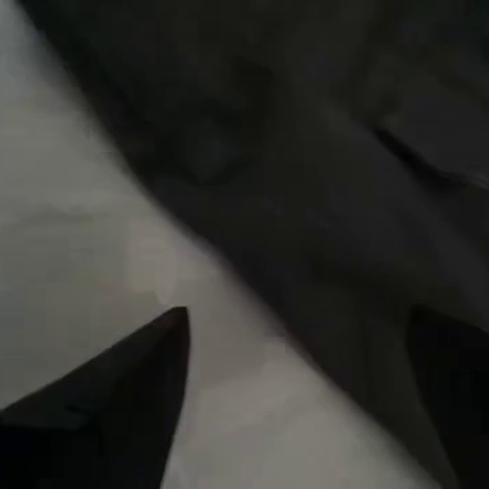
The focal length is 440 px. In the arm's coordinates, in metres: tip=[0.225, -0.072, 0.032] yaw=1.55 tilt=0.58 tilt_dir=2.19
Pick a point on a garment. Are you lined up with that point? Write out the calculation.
Garment: at (421, 155)
Spot straight below the gripper: (250, 308)
Error right in the picture ~ 0.057 m
Error up in the picture ~ 0.050 m
Picture right, in the arm's axes = (cos(yaw), sin(yaw)) = (cos(1.55), sin(1.55)) = (0.021, 1.000)
Picture up, in the arm's axes = (-sin(yaw), cos(yaw)) = (-1.000, 0.021)
Move = error right * picture right + error up * picture up = 0.057 * (0.021, 1.000) + 0.050 * (-1.000, 0.021) = (-0.049, 0.058) m
Target = tip + move = (0.225, -0.072) + (-0.049, 0.058) = (0.176, -0.014) m
Length of the move = sqrt((-0.049)**2 + 0.058**2) = 0.076 m
Lined up (within 0.02 m)? 0.076 >= 0.02, so no
